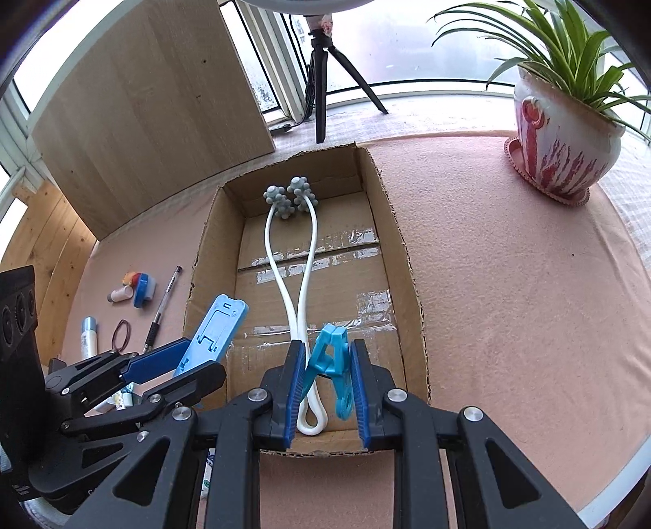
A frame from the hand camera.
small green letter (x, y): not in this picture
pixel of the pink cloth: column 509, row 285
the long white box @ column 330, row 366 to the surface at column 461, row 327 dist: no long white box visible
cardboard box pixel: column 403, row 261
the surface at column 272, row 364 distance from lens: 21 centimeters
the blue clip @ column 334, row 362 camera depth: 11 centimeters
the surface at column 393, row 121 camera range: 36 centimeters
